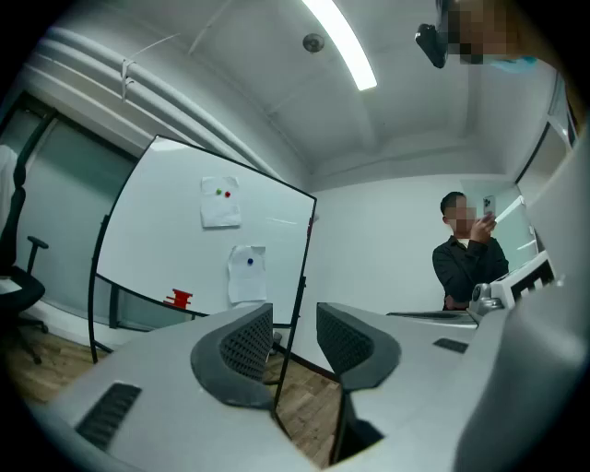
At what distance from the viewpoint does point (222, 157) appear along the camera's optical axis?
2.433 feet

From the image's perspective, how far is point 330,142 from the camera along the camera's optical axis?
216.2 centimetres

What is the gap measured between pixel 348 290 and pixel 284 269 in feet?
3.25

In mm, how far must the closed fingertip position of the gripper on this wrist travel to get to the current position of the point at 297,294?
782

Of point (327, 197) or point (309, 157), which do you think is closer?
point (327, 197)

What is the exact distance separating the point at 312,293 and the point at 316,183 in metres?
1.90

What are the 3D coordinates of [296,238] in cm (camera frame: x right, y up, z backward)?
(0.0, -1.9, -89.1)

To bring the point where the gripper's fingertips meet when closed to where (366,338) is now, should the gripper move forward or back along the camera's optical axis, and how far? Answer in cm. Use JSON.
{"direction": "back", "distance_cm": 6.1}

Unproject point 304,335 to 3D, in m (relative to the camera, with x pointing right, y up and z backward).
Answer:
(0.103, -1.242, -1.510)

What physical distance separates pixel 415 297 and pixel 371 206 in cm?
114.1

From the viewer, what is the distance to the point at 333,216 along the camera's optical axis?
1951 mm

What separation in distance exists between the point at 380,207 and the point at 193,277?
1891 mm

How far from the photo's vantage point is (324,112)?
5.518 feet

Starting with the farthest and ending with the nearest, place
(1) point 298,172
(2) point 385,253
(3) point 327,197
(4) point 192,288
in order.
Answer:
(1) point 298,172, (3) point 327,197, (2) point 385,253, (4) point 192,288

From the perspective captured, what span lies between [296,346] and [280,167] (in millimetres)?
2612

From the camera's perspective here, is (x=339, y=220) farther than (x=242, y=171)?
Yes

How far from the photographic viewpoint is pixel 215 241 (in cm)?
66.2

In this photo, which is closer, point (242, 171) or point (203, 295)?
point (203, 295)

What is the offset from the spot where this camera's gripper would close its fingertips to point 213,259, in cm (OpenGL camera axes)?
(-43.0, -7.0, -53.2)

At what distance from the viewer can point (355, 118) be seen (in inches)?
64.16

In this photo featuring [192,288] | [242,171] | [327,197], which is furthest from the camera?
[327,197]

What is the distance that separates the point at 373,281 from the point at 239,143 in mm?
1827

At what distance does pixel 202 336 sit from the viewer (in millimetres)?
55

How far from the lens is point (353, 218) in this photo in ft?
5.65

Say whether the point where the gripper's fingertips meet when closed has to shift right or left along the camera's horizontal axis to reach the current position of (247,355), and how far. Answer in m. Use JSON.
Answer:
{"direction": "left", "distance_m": 0.040}

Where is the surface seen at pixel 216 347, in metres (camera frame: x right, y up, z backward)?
(-0.037, -0.052, -0.049)

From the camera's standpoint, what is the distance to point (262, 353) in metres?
0.09
